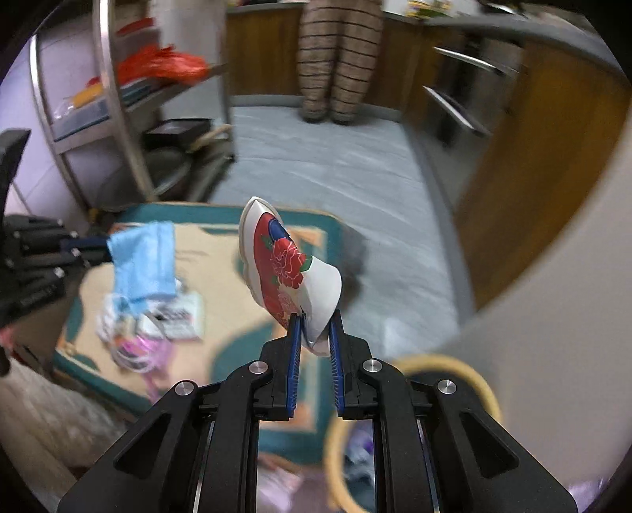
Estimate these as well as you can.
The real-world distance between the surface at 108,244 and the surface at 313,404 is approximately twenty-eight centimetres.
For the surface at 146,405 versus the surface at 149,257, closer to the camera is the surface at 149,257.
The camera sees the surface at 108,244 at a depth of thirteen centimetres.
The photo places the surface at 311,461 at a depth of twenty-three centimetres.
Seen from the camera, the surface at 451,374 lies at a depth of twenty-seven centimetres.
